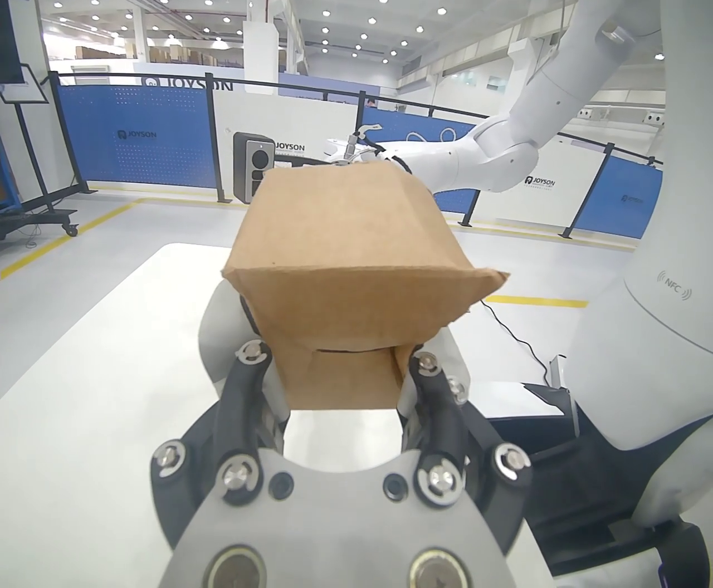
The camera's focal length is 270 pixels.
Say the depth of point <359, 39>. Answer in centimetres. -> 463.7cm
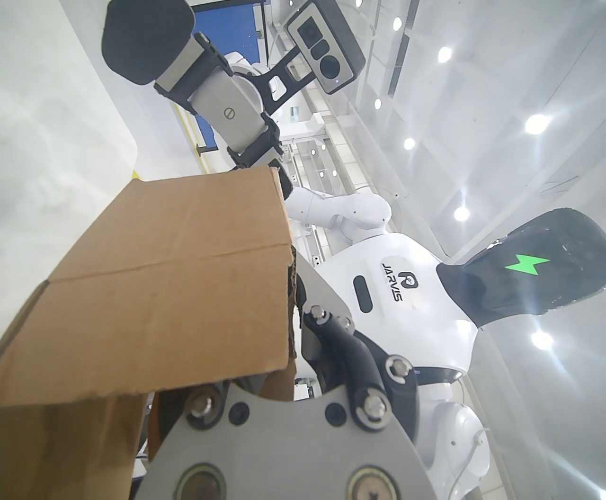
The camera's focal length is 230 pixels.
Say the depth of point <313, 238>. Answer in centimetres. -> 538.9cm
